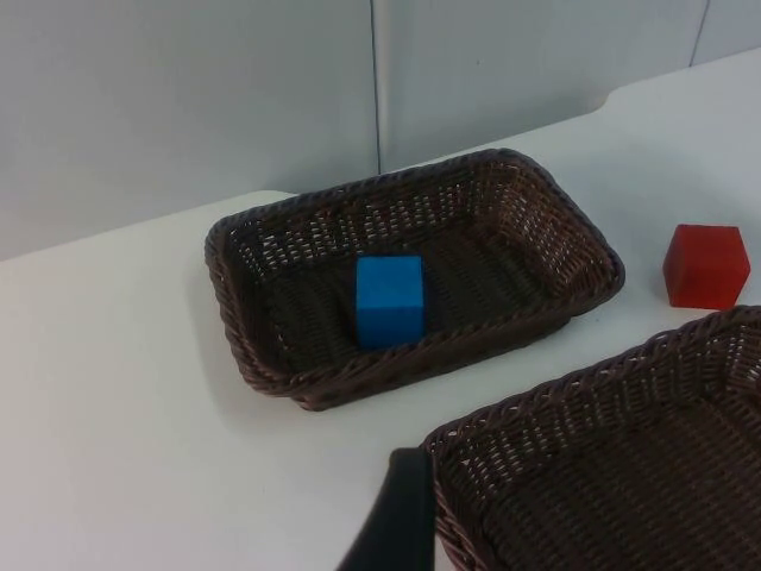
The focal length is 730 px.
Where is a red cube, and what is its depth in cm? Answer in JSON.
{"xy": [706, 267], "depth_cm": 57.3}
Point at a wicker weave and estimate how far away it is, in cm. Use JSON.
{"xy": [516, 262], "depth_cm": 62.6}
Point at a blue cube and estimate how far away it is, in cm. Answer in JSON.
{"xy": [389, 280], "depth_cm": 54.1}
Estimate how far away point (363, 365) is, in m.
0.49
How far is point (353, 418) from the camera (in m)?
0.54
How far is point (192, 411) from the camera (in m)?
0.55
